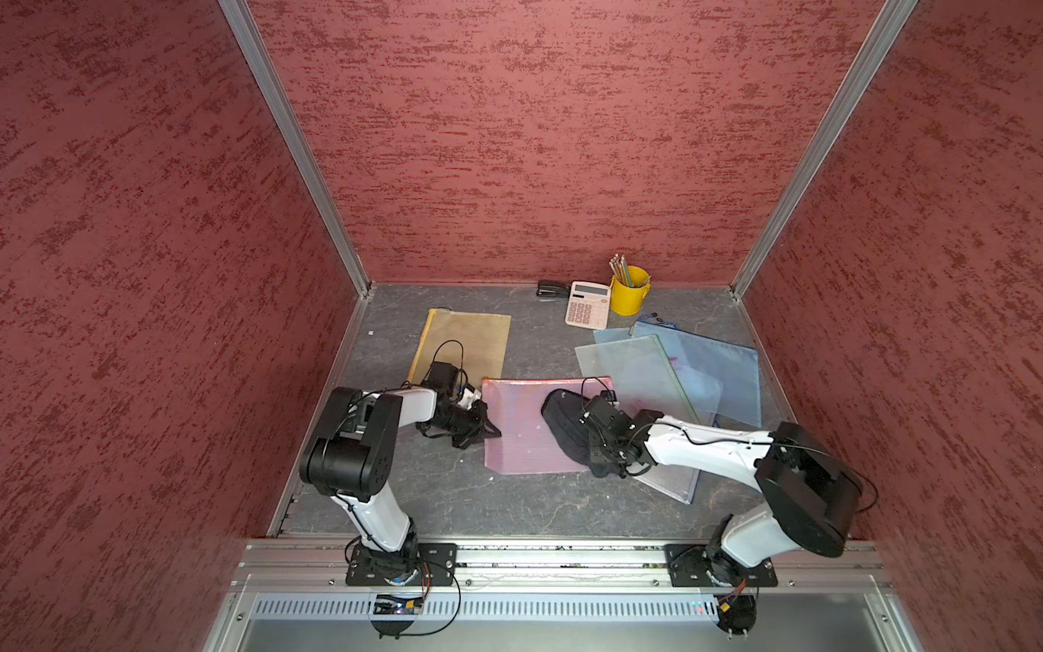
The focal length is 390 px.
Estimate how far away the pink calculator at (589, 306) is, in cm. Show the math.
Opposite edges: (567, 303), (611, 308)
Actual size ≈ 12.6 cm
Size in pixels = √((611 - 567)² + (308 - 303)²) = 44 px
Depth = focal length × actual size / size in pixels = 390 × 12.6 / 44 = 111.7 cm
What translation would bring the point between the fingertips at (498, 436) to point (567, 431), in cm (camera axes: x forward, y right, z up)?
-0.6, 16.2, 1.2
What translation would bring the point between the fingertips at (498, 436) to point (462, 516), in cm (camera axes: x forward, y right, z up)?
-11.0, -6.4, -13.5
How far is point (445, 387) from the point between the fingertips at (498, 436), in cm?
20.3
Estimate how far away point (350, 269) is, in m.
1.181
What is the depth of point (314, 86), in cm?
82.3
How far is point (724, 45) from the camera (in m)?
0.762
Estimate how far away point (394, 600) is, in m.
0.742
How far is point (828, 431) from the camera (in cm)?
89.8
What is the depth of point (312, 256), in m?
0.990
